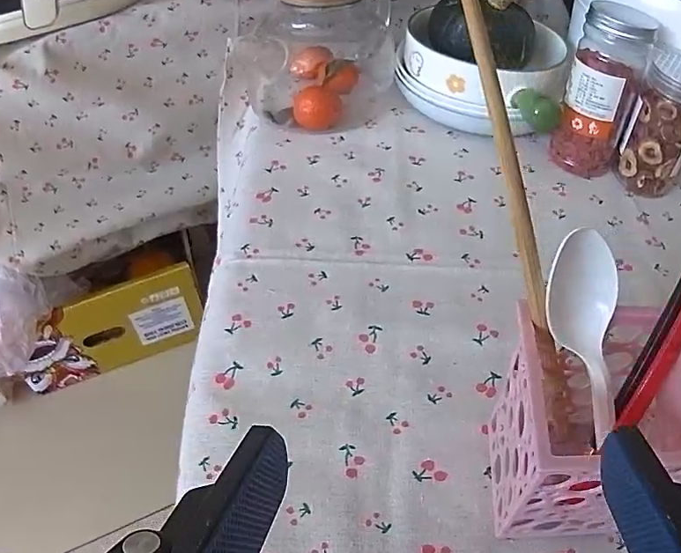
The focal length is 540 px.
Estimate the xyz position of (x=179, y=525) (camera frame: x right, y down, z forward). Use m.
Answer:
(-0.029, 0.041, 0.083)

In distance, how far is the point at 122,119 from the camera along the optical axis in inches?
21.13

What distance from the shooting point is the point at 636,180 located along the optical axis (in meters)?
0.412

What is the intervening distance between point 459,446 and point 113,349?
0.519 meters

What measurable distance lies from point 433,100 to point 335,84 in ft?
0.341

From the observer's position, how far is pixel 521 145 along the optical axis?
45.9 cm

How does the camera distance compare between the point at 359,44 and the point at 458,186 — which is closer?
the point at 458,186

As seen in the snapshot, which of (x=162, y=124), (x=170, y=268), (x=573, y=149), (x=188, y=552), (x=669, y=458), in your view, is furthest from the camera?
(x=170, y=268)

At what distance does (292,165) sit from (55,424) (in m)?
0.481

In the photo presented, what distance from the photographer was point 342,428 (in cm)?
28.6

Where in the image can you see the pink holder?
[582, 455]

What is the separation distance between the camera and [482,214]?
1.303 ft

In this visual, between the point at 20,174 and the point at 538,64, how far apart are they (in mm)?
533

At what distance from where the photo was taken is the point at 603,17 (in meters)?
0.335

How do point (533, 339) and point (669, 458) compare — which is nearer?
point (669, 458)

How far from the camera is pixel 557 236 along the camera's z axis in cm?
38.1

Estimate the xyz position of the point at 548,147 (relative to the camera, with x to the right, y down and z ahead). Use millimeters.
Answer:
(187, -121, 461)

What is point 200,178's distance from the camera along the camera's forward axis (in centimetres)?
62.2
